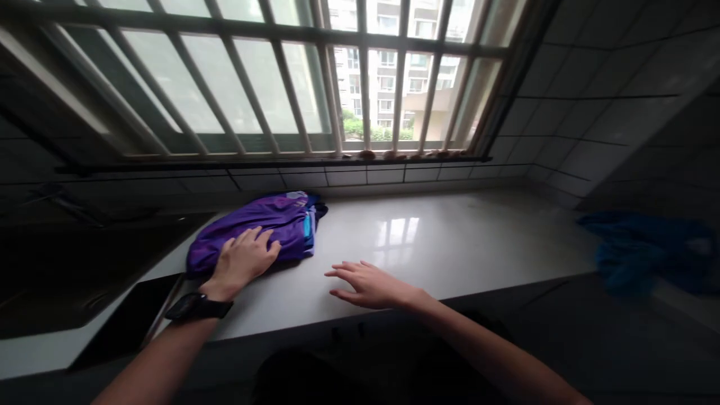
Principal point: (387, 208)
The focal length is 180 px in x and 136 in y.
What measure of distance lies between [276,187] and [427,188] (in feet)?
1.93

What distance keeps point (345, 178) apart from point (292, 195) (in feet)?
0.68

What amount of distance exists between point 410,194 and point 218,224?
60.4 cm

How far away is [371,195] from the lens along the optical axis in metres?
0.72

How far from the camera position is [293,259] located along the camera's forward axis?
40.7 cm

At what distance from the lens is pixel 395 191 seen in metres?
0.74

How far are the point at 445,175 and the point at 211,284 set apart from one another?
2.556 feet

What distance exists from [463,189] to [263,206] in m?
0.73

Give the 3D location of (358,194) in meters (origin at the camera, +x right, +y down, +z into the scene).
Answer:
(-0.115, -0.073, 0.708)

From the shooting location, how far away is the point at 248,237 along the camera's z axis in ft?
1.18

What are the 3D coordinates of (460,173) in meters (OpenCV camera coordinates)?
(0.315, -0.195, 0.757)

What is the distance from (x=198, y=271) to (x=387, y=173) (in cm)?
60.9

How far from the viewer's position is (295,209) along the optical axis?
1.642 feet

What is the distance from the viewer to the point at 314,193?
671 mm

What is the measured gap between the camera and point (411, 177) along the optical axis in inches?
28.46

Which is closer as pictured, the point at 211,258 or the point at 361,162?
the point at 211,258

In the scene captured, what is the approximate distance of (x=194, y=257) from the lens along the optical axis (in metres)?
0.36

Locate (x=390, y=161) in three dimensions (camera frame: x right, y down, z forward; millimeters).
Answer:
(12, -226, 651)

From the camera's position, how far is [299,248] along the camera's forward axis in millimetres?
418
